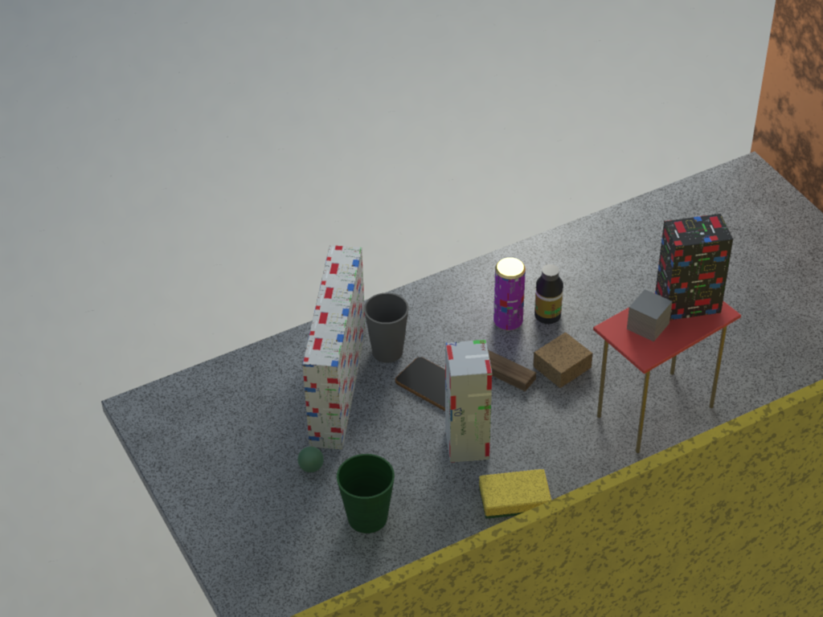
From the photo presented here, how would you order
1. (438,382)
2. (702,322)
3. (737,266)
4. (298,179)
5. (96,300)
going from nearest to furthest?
(702,322) < (438,382) < (737,266) < (96,300) < (298,179)

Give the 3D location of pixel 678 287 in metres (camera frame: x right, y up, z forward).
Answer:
(0.421, 0.034, 2.626)

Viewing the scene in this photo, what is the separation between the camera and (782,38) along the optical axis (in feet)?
10.194

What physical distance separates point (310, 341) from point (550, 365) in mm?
442

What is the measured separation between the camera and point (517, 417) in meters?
2.822

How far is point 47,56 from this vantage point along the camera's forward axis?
5.079 metres

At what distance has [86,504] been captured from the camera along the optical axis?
383.0cm

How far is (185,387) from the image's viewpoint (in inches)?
113.43

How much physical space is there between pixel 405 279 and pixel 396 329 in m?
1.505

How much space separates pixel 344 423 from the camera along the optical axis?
9.102ft

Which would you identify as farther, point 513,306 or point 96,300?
point 96,300

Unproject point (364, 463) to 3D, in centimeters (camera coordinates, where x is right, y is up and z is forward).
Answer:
(-7.4, -24.5, 263.9)

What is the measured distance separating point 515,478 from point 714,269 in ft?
1.515

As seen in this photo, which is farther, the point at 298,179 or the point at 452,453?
the point at 298,179

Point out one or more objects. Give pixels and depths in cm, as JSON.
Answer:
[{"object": "box", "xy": [334, 347], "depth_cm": 266.5}, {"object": "cup", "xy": [366, 491], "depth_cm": 267.5}]

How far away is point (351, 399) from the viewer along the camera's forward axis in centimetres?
284.7

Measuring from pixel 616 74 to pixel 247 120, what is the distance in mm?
1108

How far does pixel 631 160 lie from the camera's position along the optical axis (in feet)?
15.389
